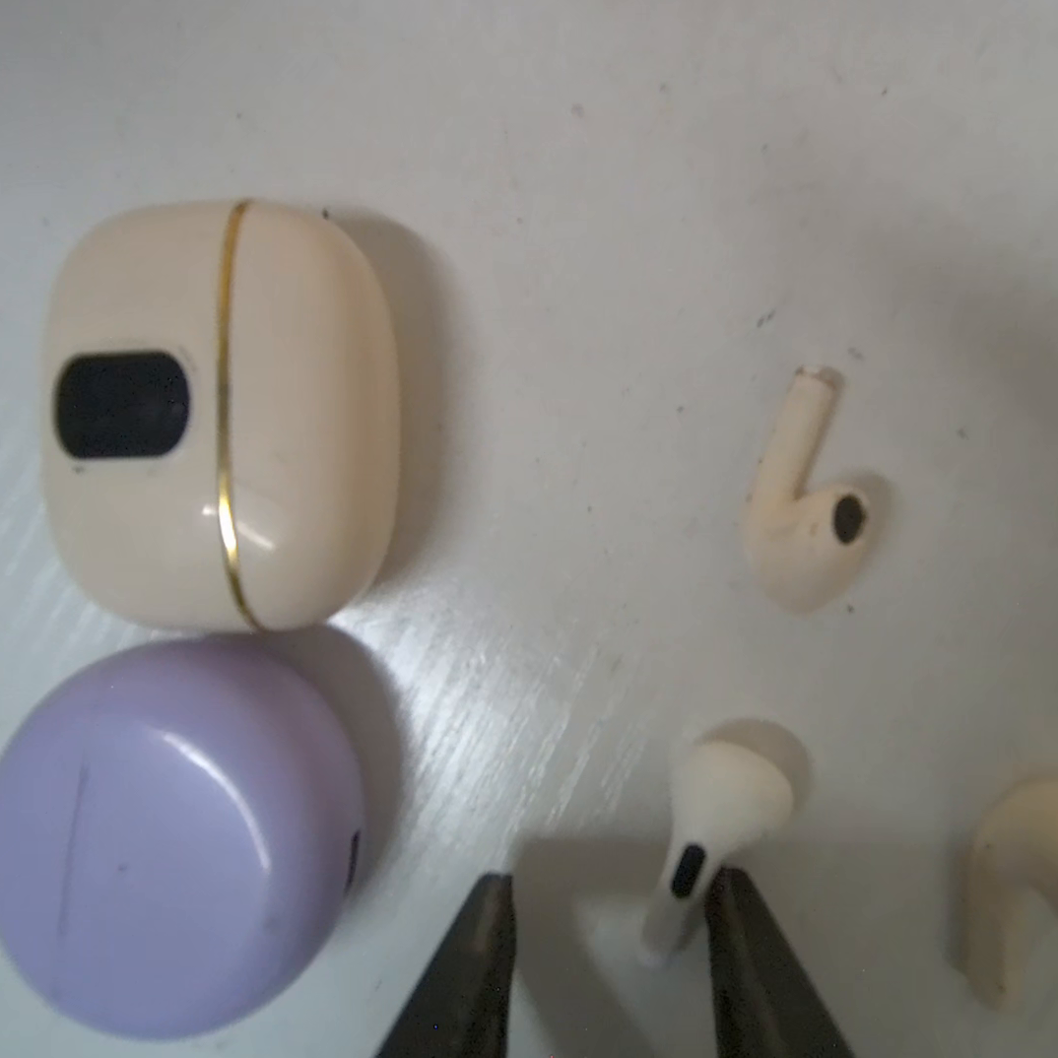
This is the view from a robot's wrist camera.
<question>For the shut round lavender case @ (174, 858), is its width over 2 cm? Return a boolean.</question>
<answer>true</answer>
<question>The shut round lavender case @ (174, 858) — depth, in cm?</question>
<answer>8.3 cm or so.</answer>
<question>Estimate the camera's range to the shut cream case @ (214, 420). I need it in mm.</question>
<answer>Somewhere near 80 mm.</answer>
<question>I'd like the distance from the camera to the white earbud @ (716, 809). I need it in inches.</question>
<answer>Maybe 3.7 in.</answer>
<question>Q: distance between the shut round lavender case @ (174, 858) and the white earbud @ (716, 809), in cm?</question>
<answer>Approximately 7.1 cm.</answer>
